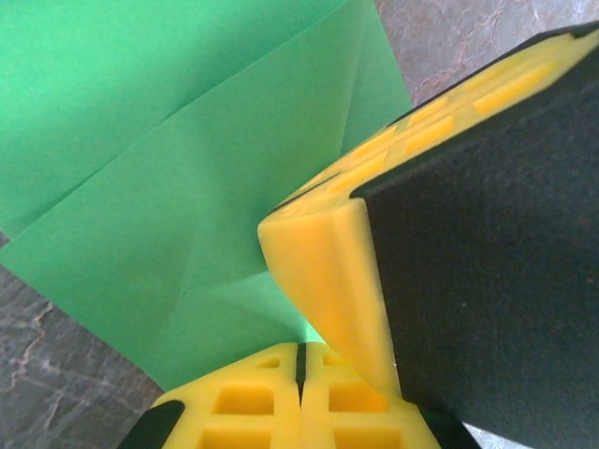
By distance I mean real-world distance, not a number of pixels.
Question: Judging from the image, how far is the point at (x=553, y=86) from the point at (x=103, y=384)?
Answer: approximately 0.085 meters

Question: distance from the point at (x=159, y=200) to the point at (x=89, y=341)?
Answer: approximately 0.030 meters

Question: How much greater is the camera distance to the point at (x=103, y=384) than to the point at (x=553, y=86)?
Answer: approximately 0.034 meters

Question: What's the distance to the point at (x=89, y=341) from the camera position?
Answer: approximately 0.068 meters

